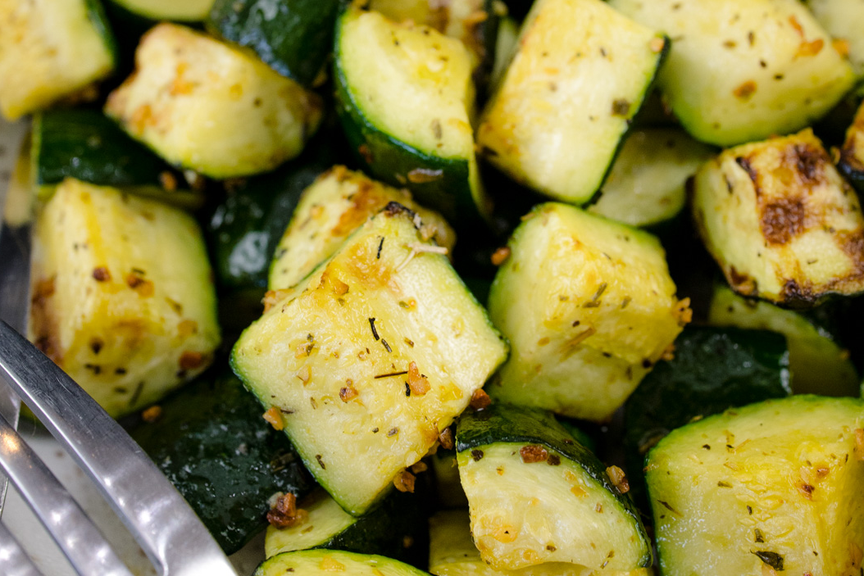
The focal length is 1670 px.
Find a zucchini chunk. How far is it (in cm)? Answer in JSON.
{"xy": [370, 359], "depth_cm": 16.9}
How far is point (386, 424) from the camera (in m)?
0.167
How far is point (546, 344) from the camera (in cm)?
17.6
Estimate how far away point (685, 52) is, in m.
0.195
